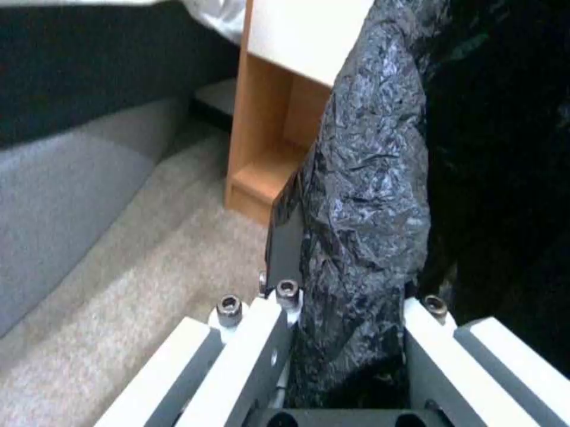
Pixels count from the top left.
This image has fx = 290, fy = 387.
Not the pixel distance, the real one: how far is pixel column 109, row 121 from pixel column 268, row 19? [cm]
roughly 30.0 cm
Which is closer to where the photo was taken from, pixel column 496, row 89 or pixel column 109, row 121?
pixel column 496, row 89
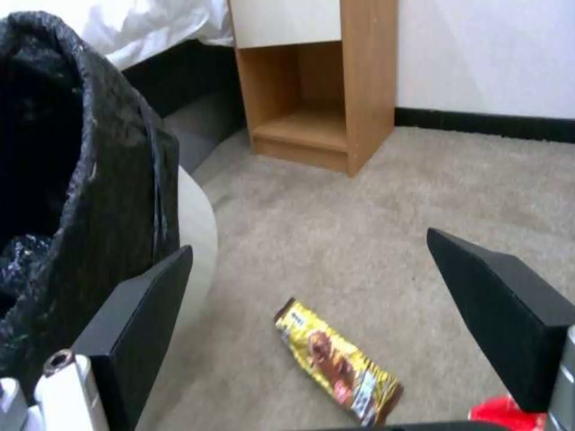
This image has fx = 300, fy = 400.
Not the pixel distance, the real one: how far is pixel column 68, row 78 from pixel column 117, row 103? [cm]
roughly 9.0 cm
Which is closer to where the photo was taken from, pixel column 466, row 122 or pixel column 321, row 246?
pixel column 321, row 246
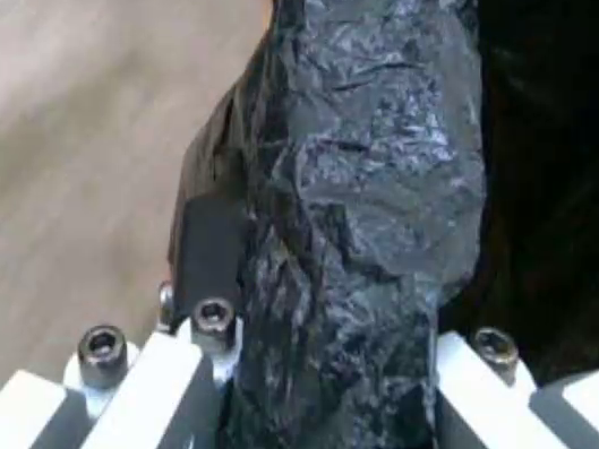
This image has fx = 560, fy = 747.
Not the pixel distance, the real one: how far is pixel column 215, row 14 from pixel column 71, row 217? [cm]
roughly 28.2 cm
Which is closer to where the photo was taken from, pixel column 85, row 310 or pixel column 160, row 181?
pixel column 85, row 310
